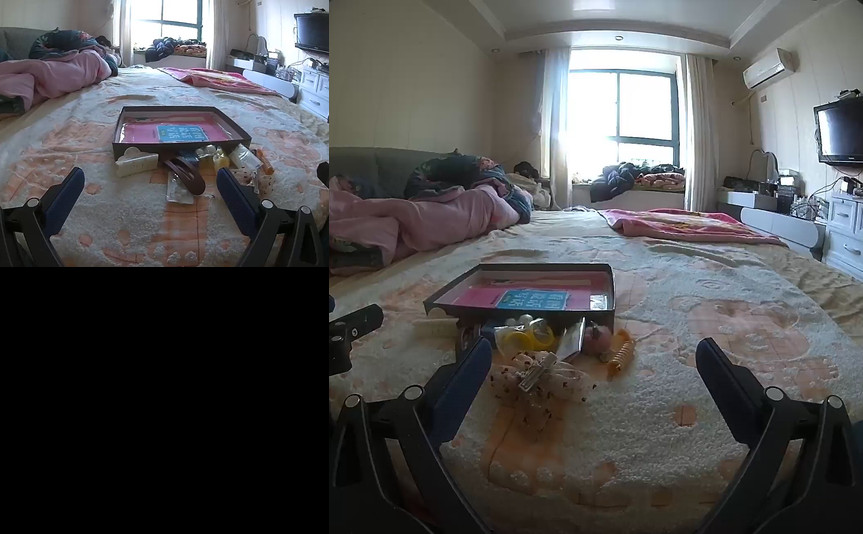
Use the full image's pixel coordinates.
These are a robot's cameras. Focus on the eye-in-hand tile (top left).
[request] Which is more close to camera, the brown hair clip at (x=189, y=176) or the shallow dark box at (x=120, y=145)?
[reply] The brown hair clip
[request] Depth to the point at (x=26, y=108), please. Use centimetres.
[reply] 49.2 centimetres
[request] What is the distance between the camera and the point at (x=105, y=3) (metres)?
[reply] 2.097 metres
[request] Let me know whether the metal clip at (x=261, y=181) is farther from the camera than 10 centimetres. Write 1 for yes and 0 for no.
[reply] 1
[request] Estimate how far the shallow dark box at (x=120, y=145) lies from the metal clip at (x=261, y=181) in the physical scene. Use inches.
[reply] 9.9 inches
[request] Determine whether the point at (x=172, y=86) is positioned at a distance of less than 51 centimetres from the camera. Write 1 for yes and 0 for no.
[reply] 0
